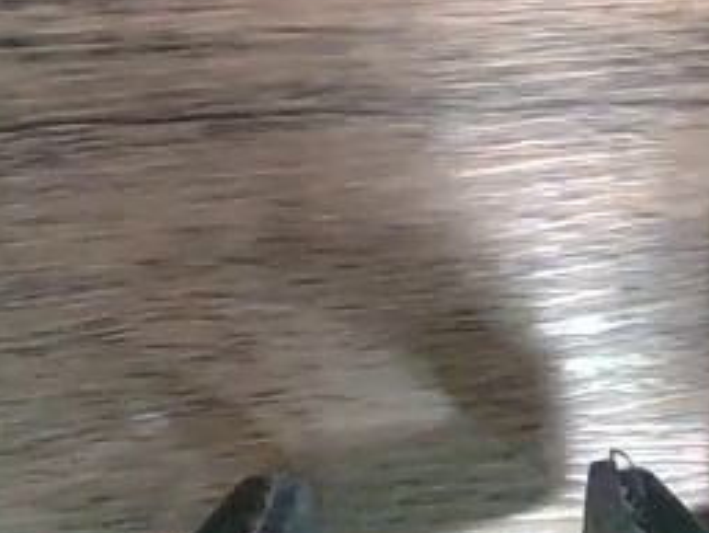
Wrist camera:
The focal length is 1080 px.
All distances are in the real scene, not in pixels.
Please give distance of the point at (577,393) from the point at (553,89). Roughly is fine. Reply in plain English.
Somewhere around 29 millimetres.

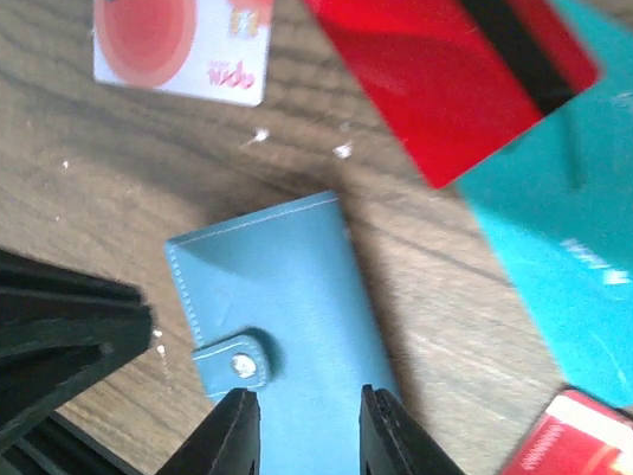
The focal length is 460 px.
Please give distance of the point at (310,8) from the point at (227,178). Roughly is fine. Reply in plain English.
Somewhere around 68 millimetres.

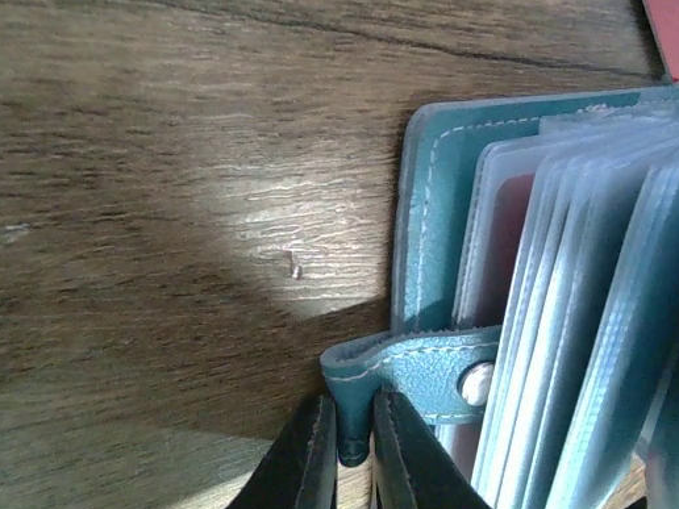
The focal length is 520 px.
Please give distance of the point at (521,9) from the point at (571,17). Roughly is fine. Reply in plain English.
Somewhere around 13 millimetres.

